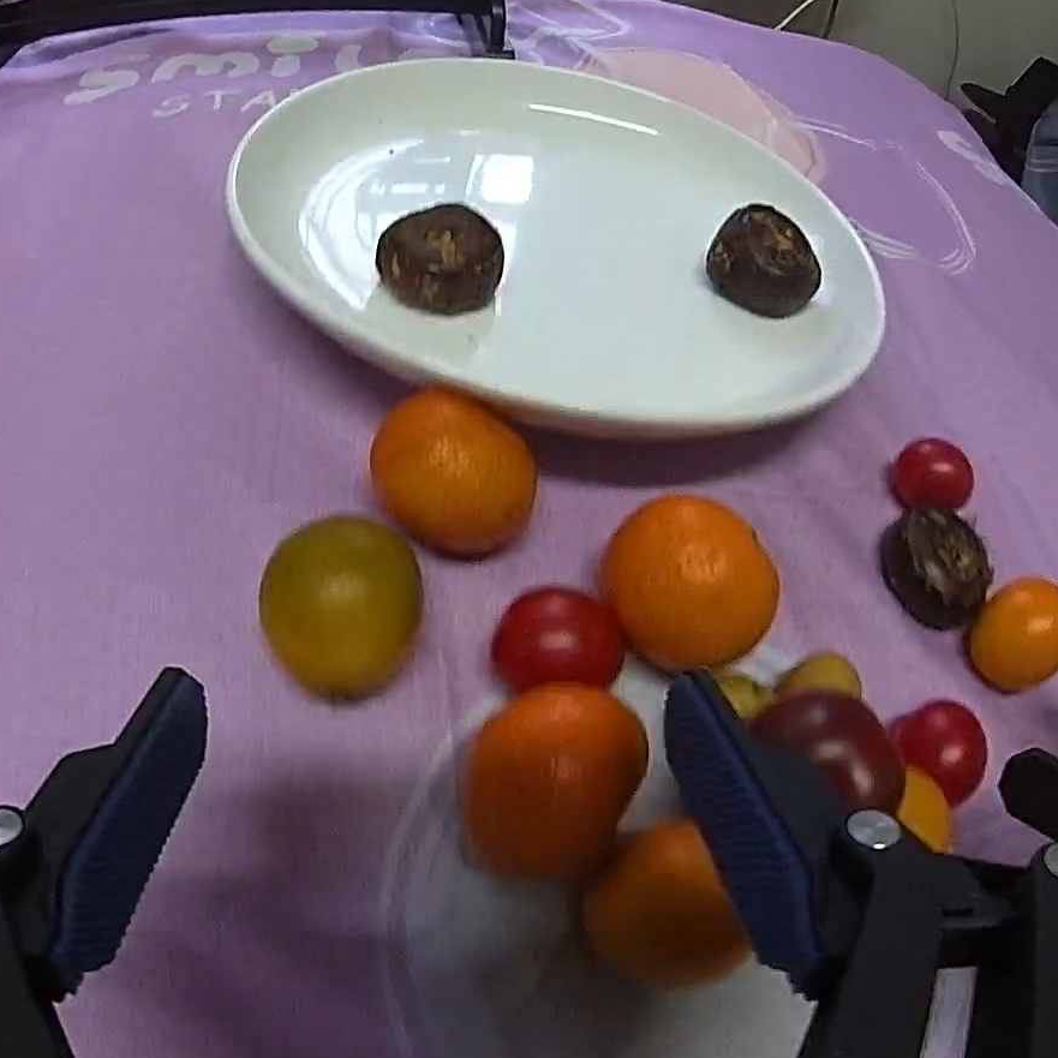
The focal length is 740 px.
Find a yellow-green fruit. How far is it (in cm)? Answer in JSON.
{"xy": [340, 603], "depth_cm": 15.4}
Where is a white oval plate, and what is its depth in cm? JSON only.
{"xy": [565, 372], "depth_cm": 23.1}
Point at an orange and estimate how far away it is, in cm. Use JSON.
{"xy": [551, 776], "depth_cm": 12.8}
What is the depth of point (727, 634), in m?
0.157
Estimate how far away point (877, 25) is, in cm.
87.4
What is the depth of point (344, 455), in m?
0.213
